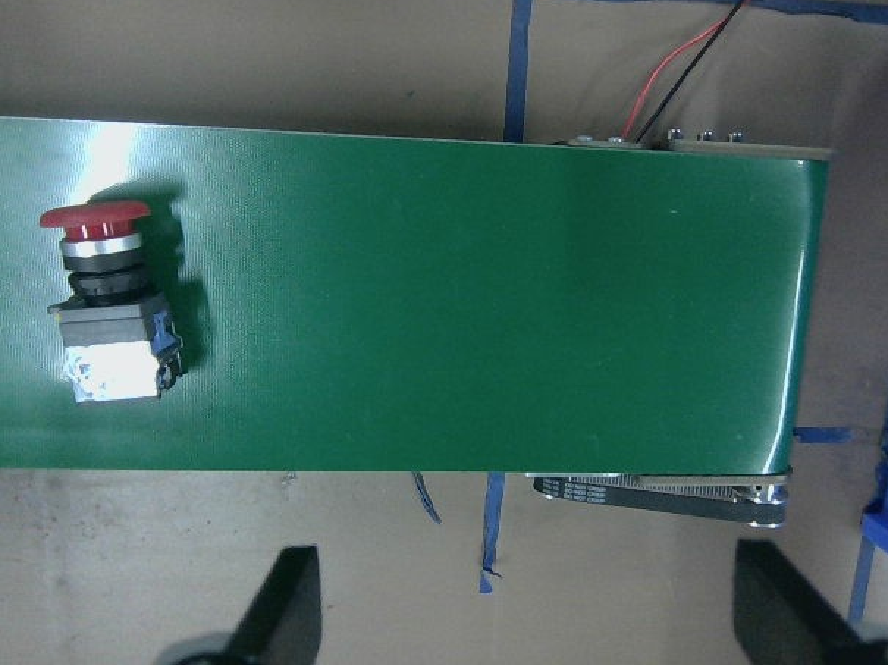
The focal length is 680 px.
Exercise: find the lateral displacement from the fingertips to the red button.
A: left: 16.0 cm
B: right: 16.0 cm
A
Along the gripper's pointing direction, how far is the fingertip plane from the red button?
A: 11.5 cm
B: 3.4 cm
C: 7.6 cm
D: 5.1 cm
A
